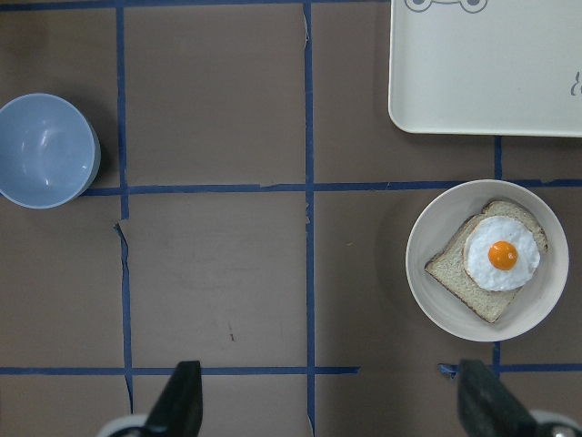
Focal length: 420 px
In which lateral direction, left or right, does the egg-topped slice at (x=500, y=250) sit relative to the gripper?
Right for the egg-topped slice at (x=500, y=250).
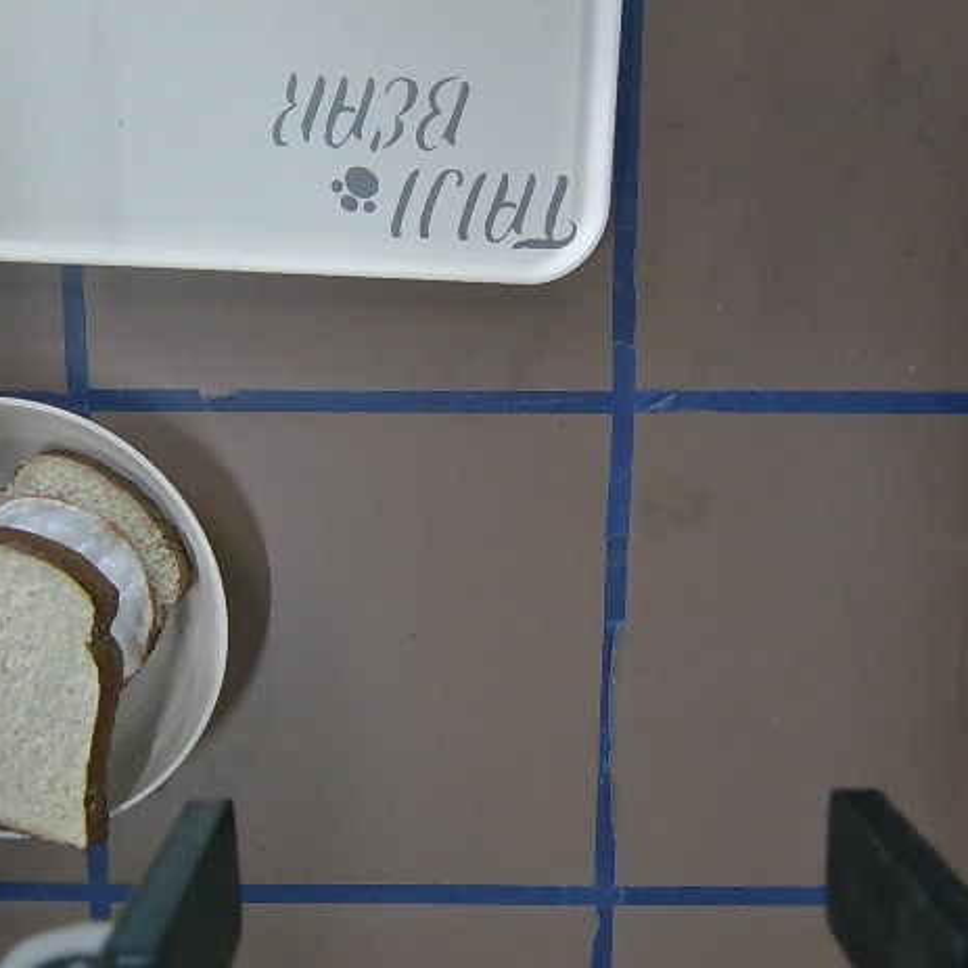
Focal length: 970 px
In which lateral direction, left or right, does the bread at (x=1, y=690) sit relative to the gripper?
Left for the bread at (x=1, y=690).
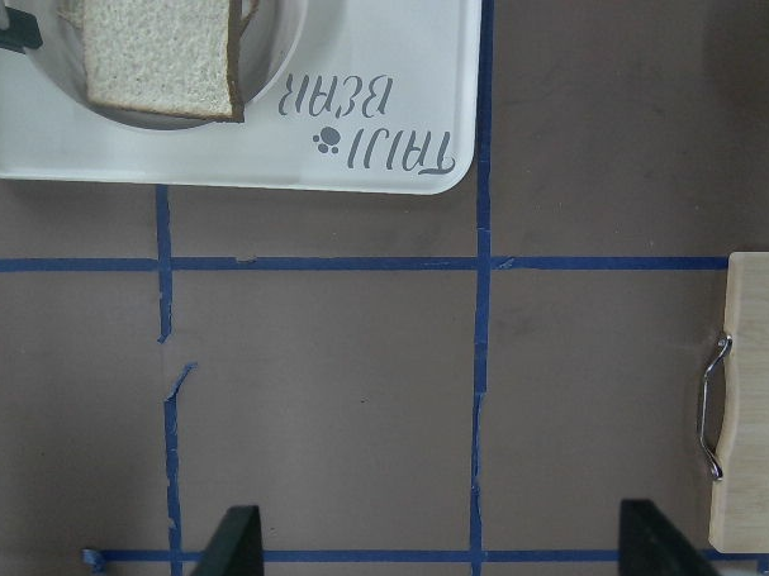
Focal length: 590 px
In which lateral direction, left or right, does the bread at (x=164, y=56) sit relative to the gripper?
Left for the bread at (x=164, y=56).
